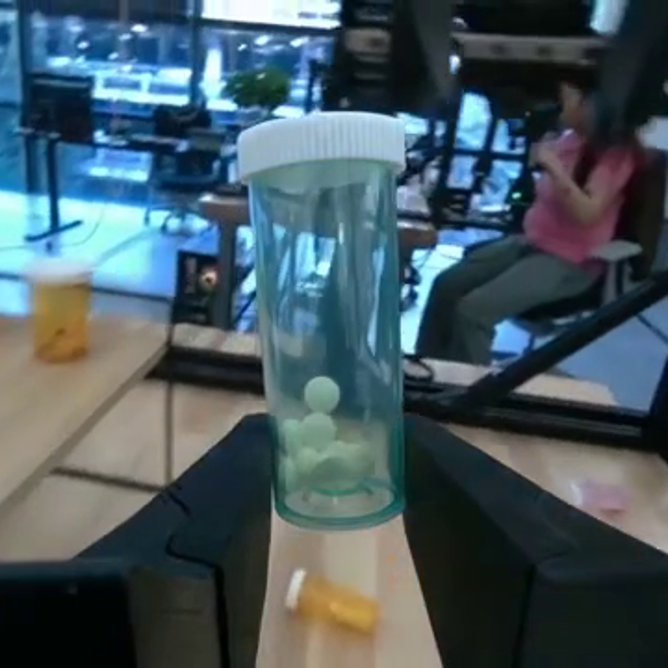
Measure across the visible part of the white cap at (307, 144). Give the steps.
Actual span: about 2.7 cm
Endpoints: (238, 149), (403, 139)
Span in pixels = sqrt((403 - 238)^2 + (149 - 139)^2) = 165 px
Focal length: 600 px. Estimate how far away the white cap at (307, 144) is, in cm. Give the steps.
Depth = focal length * actual span / span in pixels = 600 * 2.7 / 165 = 9.8 cm
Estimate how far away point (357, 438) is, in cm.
10.1
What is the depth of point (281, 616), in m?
0.418
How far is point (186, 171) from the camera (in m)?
4.201
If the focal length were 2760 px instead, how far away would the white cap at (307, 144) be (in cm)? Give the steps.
Depth = focal length * actual span / span in pixels = 2760 * 2.7 / 165 = 45.2 cm
